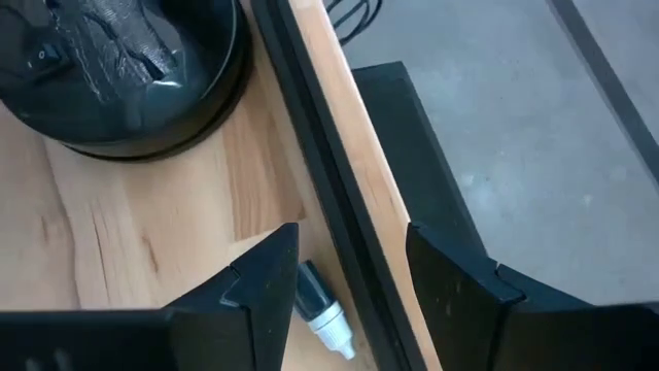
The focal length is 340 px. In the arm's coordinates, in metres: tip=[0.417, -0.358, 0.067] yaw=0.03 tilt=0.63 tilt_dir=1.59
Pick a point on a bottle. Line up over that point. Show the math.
Bottle: at (320, 308)
Going straight down, the gripper lands at: (349, 254)
Error right in the image ≈ -0.014 m
Error up in the image ≈ -0.025 m
Image right, in the arm's axes = (cos(yaw), sin(yaw)) = (cos(0.03), sin(0.03)) = (1.000, 0.030)
Image up, in the arm's axes = (-sin(yaw), cos(yaw)) = (-0.030, 1.000)
Move = error right * image right + error up * image up = -0.014 * (1.000, 0.030) + (-0.025) * (-0.030, 1.000) = (-0.013, -0.025) m
Target = tip + move = (0.417, -0.358) + (-0.013, -0.025) = (0.404, -0.383) m
Distance to move = sqrt((-0.013)^2 + (-0.025)^2) = 0.028 m
Lined up to begin with (within 0.02 m)? 0.028 >= 0.02, so no
